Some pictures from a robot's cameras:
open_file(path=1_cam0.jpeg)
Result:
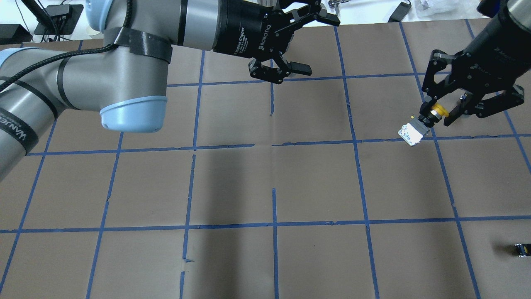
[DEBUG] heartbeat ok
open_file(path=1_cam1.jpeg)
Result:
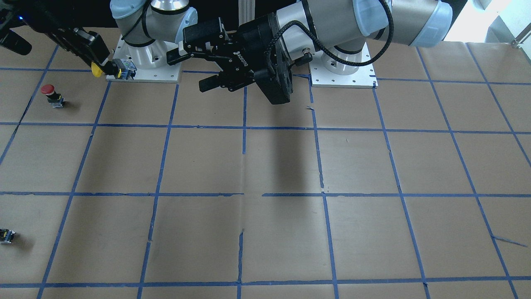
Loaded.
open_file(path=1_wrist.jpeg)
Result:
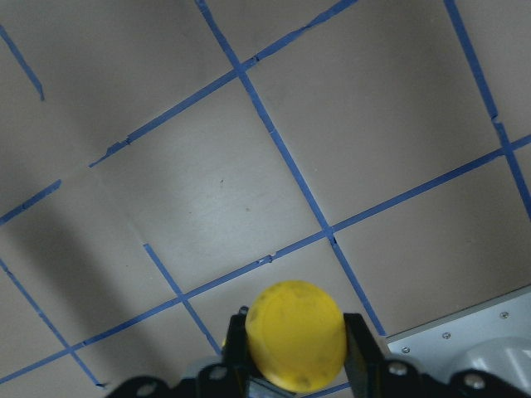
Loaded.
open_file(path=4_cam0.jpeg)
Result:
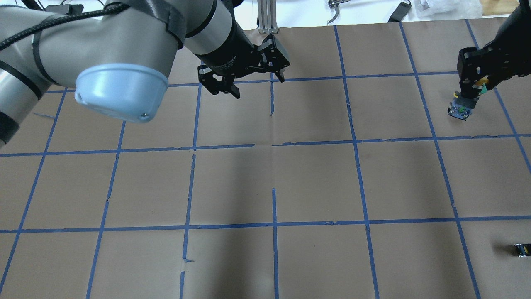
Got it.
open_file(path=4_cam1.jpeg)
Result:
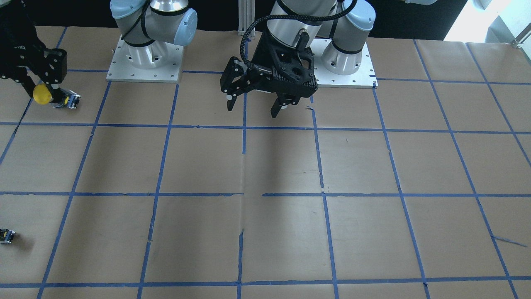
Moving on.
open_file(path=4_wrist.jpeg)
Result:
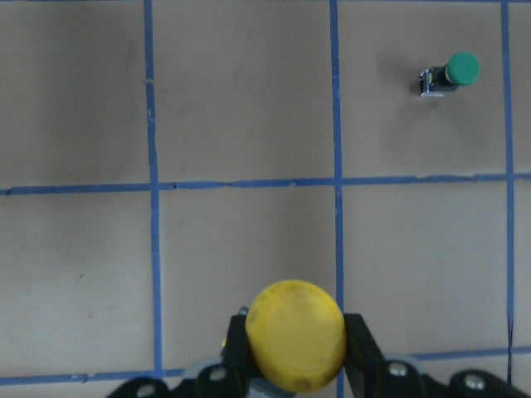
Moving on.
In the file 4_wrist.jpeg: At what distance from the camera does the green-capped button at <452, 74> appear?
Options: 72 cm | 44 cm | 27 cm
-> 44 cm
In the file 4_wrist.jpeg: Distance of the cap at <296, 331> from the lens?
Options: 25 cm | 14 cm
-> 14 cm
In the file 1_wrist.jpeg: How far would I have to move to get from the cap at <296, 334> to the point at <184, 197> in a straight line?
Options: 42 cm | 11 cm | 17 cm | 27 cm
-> 42 cm
